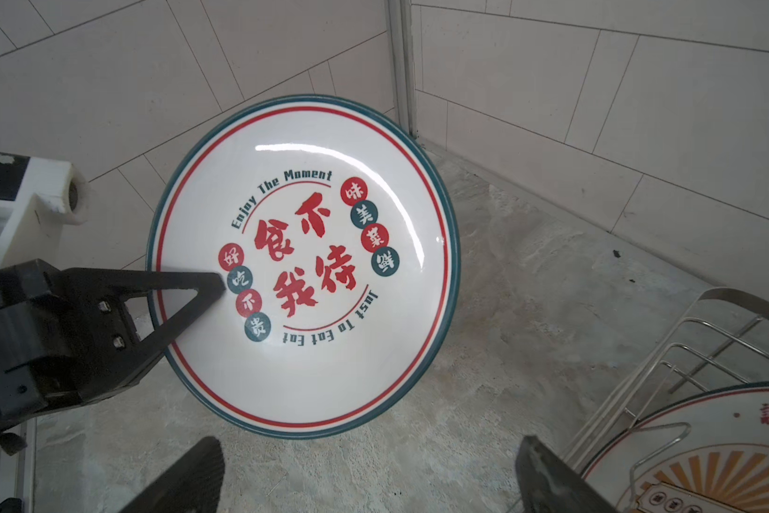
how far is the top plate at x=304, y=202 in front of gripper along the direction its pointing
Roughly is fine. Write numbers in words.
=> One hundred fifty-three millimetres.
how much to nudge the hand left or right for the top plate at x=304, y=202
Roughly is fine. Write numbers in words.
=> Left by thirty-seven millimetres.
